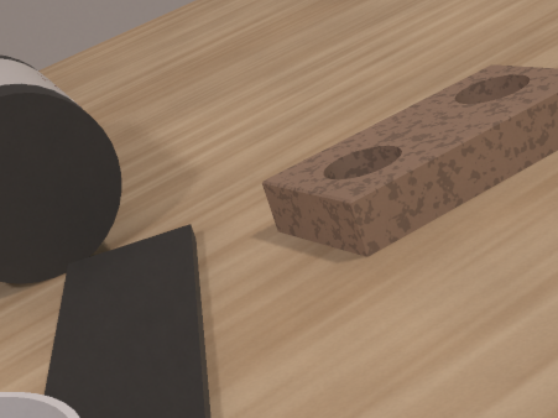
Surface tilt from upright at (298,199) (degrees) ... 0 deg
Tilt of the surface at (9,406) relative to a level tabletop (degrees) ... 90 deg
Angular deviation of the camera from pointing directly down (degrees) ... 71 deg
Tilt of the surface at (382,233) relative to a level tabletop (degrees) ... 90 deg
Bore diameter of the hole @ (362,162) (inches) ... 0.7 inches
